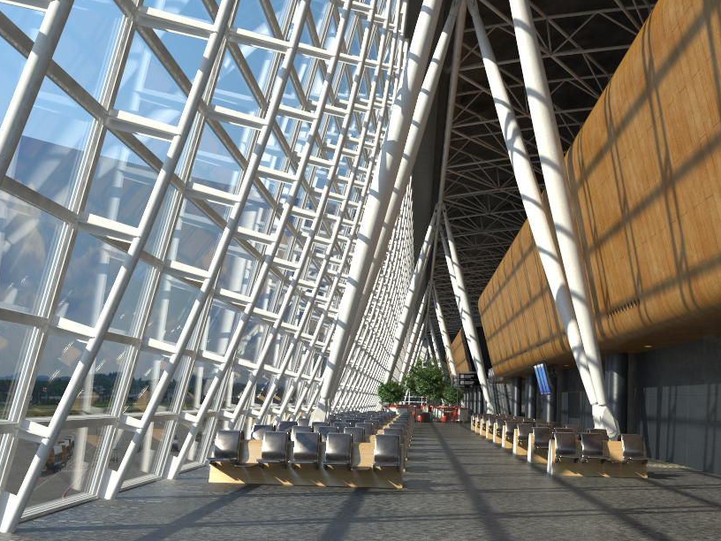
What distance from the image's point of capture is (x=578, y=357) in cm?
2143

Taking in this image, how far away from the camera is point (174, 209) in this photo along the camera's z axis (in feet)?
36.1

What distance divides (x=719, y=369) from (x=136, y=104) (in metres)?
13.5

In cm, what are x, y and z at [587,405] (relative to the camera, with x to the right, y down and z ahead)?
(878, 519, 2970)

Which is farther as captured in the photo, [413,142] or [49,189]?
[413,142]

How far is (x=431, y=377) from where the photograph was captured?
52280 mm

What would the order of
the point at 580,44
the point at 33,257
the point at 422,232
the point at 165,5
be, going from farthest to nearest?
the point at 422,232 → the point at 580,44 → the point at 165,5 → the point at 33,257

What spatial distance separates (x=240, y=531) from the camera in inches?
318

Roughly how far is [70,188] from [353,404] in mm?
38024

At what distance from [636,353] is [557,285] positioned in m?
3.56

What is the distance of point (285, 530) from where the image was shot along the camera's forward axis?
819cm

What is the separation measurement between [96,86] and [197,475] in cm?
790

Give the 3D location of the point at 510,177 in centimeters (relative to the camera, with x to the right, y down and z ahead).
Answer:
(1063, -651, 5661)

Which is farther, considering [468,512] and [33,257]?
[468,512]

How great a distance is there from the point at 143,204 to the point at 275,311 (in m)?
9.09

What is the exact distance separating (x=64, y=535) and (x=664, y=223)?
37.2 feet

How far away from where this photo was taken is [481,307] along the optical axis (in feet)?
155

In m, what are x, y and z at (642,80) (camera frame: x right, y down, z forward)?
(4.91, -3.25, 14.09)

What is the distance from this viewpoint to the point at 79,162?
321 inches

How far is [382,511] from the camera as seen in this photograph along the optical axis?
32.2 feet

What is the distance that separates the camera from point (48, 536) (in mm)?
7577

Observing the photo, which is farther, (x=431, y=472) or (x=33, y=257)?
(x=431, y=472)

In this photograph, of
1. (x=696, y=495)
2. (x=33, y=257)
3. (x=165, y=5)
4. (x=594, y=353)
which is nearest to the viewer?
(x=33, y=257)
